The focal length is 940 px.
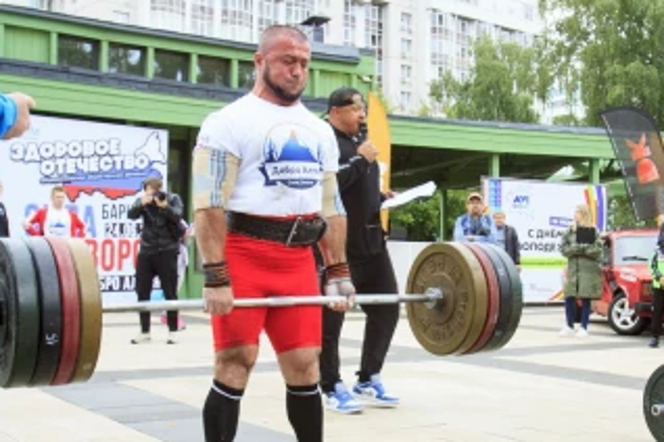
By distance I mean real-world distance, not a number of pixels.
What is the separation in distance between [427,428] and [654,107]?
27478mm

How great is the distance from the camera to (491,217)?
1234 cm

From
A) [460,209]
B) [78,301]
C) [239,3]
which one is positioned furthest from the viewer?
[239,3]

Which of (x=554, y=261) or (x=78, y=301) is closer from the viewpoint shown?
(x=78, y=301)

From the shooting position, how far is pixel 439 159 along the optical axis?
72.8 ft

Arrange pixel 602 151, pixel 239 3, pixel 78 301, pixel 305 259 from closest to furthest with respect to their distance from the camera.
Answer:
pixel 78 301, pixel 305 259, pixel 602 151, pixel 239 3

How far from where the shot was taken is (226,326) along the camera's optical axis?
3660 mm

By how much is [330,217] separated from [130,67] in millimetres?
19262

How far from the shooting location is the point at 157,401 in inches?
253

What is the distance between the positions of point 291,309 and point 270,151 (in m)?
0.62

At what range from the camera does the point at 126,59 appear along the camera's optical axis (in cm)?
2239

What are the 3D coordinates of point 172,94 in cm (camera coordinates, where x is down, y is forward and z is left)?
(-232, 1778, 293)

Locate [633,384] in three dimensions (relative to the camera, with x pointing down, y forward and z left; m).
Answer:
(1.33, 7.42, -2.44)

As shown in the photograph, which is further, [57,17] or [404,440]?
[57,17]

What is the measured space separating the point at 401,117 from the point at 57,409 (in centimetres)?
1389

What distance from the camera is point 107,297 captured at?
14855mm

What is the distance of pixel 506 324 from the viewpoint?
416 centimetres

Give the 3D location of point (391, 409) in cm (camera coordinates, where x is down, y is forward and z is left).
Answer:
(127, 625, -40)

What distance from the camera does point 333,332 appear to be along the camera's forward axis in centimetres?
595

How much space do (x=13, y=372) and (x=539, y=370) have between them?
608 centimetres

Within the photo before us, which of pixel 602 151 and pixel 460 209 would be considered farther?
pixel 460 209

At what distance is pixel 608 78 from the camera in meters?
31.0

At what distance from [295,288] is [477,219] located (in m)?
7.95
